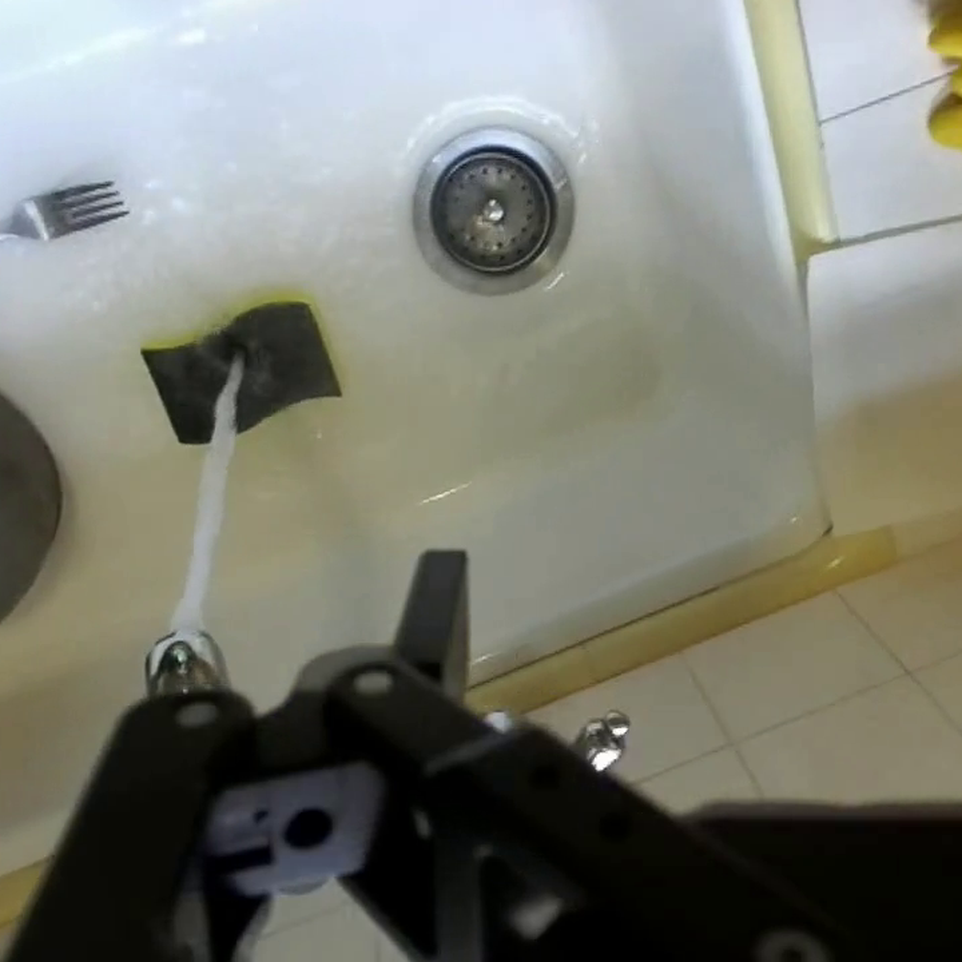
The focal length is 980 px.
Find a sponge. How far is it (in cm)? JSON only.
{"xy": [271, 336], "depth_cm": 65.9}
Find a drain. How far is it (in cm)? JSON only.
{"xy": [497, 185], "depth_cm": 66.7}
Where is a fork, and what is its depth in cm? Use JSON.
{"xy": [63, 211], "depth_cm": 61.1}
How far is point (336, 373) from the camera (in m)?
0.695
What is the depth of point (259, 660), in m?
0.693
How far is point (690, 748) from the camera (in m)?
0.561
